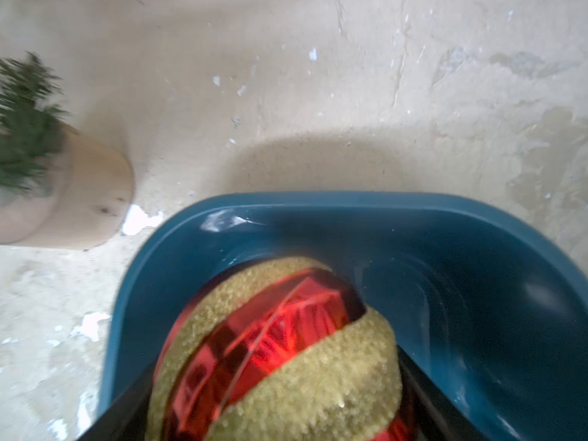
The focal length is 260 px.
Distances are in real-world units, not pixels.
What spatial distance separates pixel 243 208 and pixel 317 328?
52 millimetres

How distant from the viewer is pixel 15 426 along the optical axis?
0.533ft

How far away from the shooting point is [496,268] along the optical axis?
0.105 m

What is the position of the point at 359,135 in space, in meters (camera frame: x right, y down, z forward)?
(0.041, -0.050, 0.165)

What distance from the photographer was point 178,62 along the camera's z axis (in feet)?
0.631

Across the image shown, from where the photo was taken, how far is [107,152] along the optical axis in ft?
0.543

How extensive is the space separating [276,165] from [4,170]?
0.140m

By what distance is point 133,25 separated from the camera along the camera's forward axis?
0.205m

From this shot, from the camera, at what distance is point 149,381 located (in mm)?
74

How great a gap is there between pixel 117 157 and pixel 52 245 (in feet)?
0.216

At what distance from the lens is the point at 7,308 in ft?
0.582

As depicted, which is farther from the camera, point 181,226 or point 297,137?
point 297,137

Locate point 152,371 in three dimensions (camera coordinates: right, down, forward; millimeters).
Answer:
(-44, 44, 77)

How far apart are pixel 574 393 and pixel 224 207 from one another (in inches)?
4.99

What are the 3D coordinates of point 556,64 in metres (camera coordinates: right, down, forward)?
(0.151, -0.084, 0.157)

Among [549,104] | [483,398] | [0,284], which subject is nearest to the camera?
[483,398]

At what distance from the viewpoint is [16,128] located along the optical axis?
123 millimetres

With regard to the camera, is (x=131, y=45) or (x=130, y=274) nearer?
(x=130, y=274)

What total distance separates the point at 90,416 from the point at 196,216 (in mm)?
163

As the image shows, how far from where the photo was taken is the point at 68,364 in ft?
0.541

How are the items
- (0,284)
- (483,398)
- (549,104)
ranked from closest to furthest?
(483,398), (549,104), (0,284)

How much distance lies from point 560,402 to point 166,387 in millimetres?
123

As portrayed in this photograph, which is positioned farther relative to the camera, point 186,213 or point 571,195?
point 571,195
